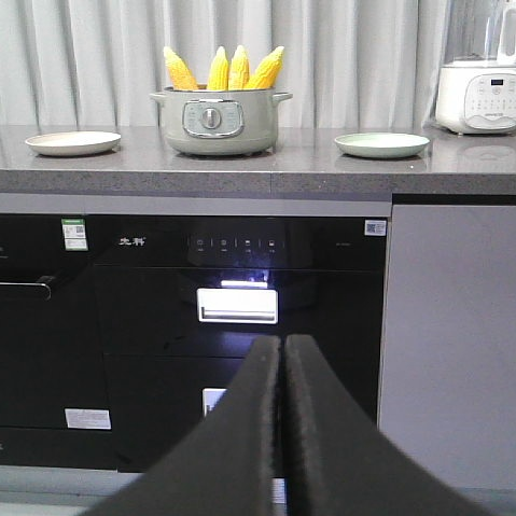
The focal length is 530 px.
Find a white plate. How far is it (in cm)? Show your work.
Position in the image: (388, 150)
Edge pixels: (337, 145), (427, 145)
Size in pixels = 427 - 337 = 90 px
Real size ≈ 17.8 cm
Distance from the camera = focal length * real size / size in pixels = 530 * 17.8 / 90 = 104.8 cm
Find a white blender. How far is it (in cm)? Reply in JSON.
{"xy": [484, 72], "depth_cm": 129.1}
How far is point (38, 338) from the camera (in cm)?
113.2
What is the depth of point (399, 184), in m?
0.963
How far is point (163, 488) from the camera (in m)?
0.063
